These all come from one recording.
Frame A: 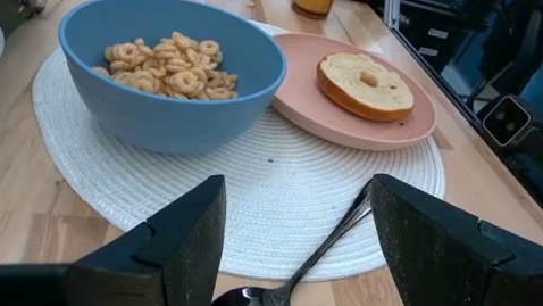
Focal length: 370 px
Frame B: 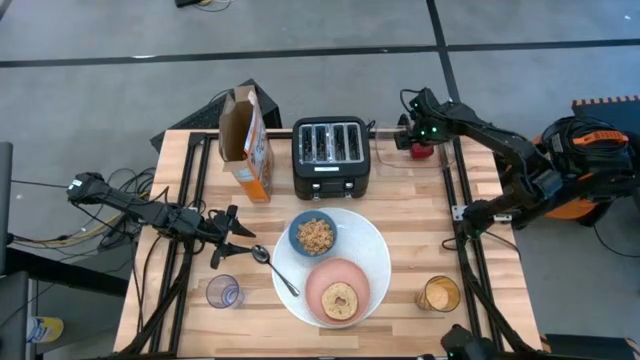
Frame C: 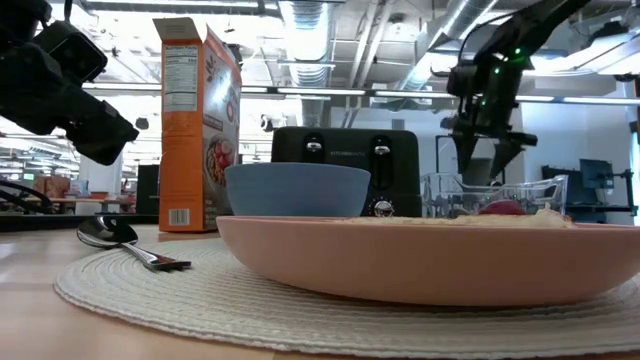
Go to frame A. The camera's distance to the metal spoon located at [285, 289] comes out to 205 millimetres.
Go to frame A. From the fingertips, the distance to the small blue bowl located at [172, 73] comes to 194 millimetres.
